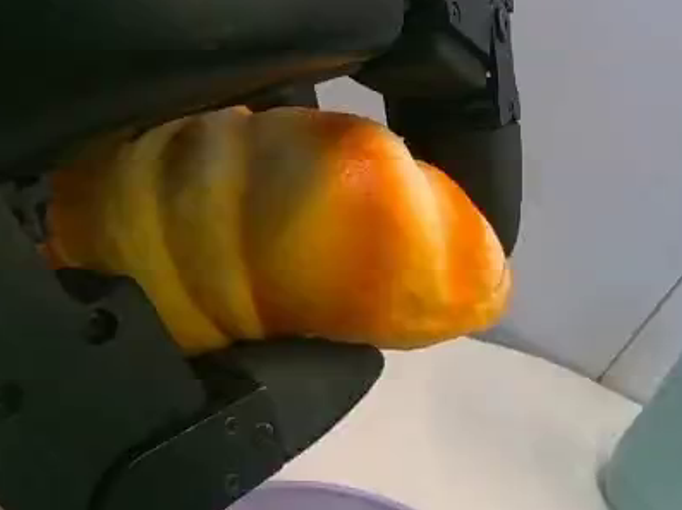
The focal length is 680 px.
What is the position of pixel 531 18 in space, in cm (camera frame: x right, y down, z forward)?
(11.1, -13.9, 37.9)

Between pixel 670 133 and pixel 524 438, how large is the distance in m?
0.207

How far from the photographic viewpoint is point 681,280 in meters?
0.442

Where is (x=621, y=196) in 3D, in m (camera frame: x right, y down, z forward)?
(0.181, -0.038, 0.421)

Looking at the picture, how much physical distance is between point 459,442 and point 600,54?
24.0cm

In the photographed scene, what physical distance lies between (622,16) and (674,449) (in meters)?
0.243

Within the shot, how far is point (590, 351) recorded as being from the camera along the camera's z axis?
19.06 inches

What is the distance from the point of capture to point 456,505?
33.5 centimetres

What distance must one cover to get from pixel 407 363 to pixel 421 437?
0.205 ft

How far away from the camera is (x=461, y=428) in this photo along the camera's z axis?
0.387 metres

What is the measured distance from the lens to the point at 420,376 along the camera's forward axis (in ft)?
1.358

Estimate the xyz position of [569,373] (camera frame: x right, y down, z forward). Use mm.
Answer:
(170, 89, 496)

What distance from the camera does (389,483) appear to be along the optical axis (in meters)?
0.328

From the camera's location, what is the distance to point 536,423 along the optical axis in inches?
16.75

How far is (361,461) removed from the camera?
33.3cm

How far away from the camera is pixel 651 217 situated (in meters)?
0.423
